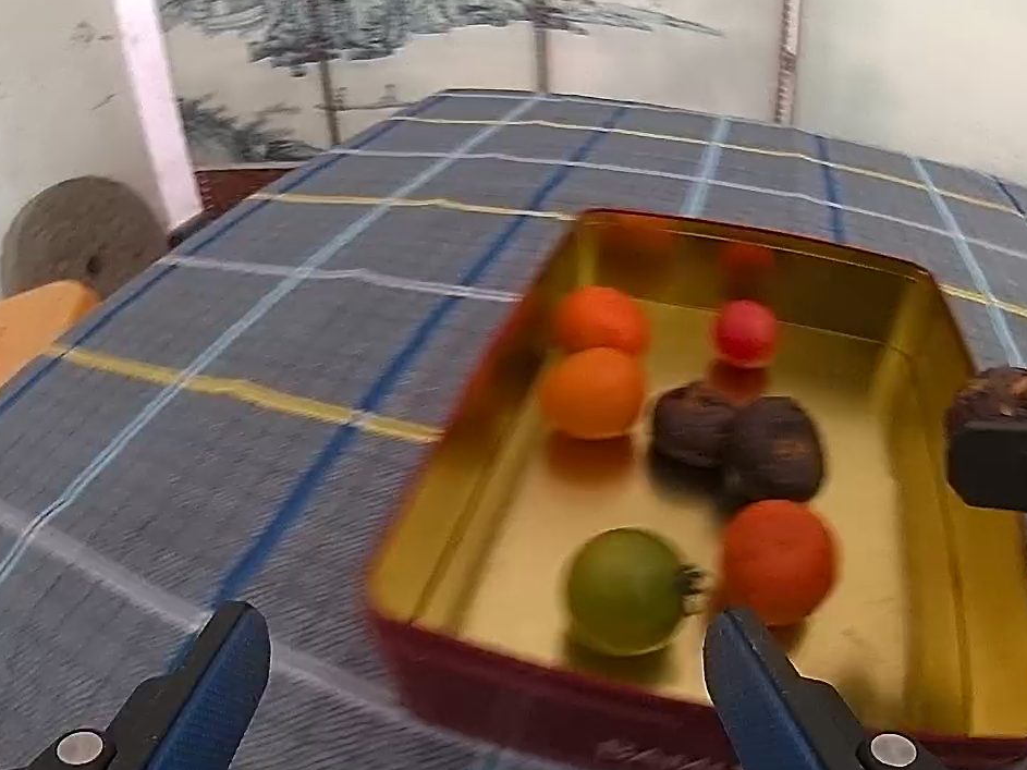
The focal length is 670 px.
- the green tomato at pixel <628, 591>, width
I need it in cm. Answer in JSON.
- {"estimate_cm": 3.4}
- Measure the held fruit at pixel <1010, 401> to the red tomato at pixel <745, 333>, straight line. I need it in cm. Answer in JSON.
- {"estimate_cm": 15.3}
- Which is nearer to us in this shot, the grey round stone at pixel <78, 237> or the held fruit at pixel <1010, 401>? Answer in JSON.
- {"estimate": "held fruit"}
